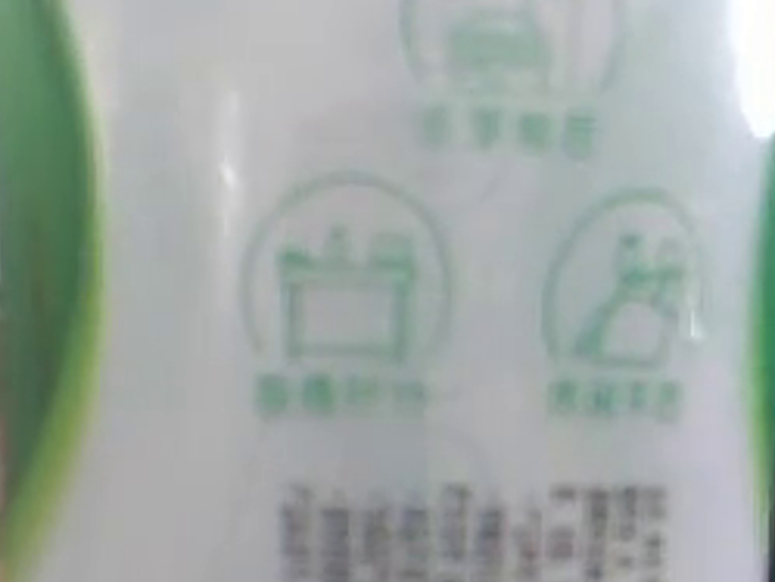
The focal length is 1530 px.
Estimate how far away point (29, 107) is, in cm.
8.8
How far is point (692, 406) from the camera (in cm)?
8.9
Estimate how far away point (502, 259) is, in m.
0.086
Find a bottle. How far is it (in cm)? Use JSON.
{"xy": [396, 42], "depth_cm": 8.5}
